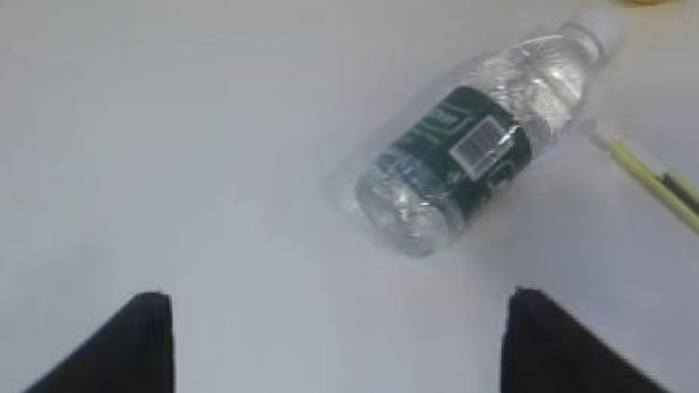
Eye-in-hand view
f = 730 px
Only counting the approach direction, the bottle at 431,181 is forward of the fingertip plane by 24.4 centimeters.
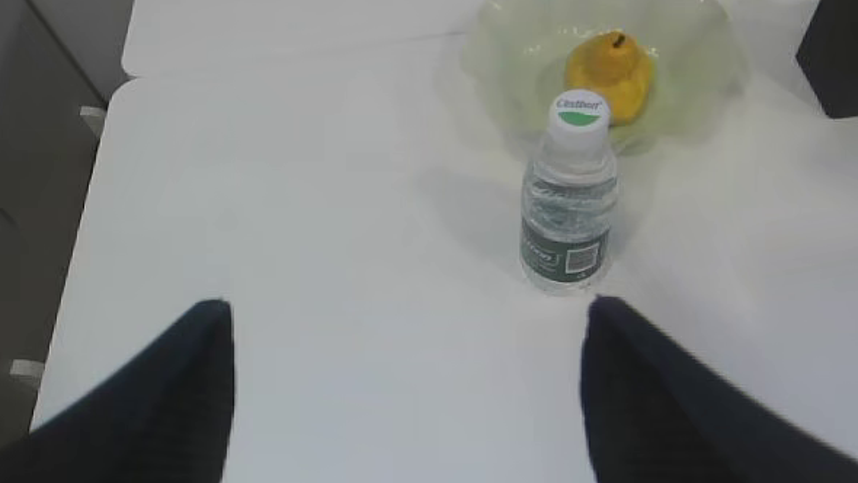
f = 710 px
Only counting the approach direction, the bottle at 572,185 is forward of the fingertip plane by 28.0 centimeters.
